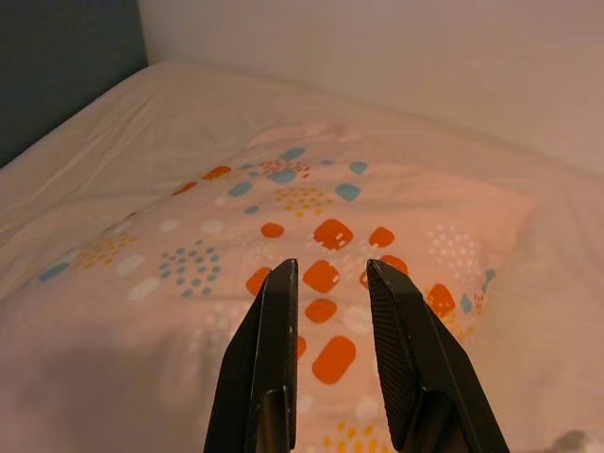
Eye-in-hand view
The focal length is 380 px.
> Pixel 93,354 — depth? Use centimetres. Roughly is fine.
26 cm.
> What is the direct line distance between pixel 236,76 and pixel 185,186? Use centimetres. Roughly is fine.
My estimate is 51 cm.
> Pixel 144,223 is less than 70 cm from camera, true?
yes
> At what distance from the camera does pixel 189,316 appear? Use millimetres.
Close to 272 mm.
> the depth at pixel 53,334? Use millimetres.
271 mm.
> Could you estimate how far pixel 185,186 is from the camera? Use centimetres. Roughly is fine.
About 42 cm from the camera.
